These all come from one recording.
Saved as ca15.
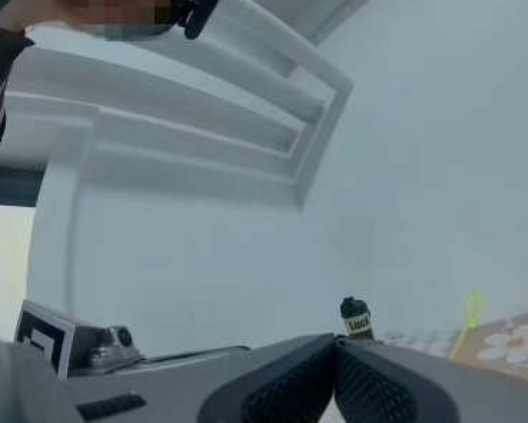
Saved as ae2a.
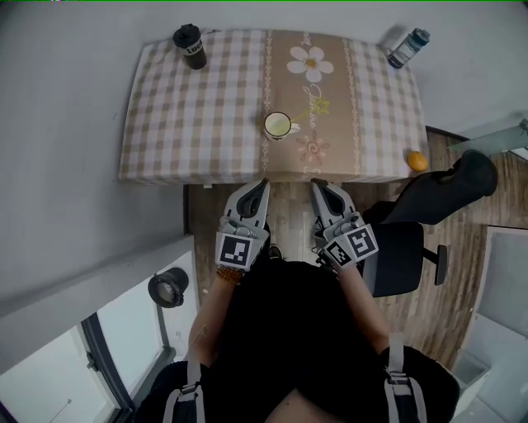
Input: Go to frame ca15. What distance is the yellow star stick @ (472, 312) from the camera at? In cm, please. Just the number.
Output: 40.6
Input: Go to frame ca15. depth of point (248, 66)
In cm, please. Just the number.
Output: 83.9
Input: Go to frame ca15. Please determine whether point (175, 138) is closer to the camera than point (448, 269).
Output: nope
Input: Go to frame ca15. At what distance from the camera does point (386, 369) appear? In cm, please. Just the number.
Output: 5.5
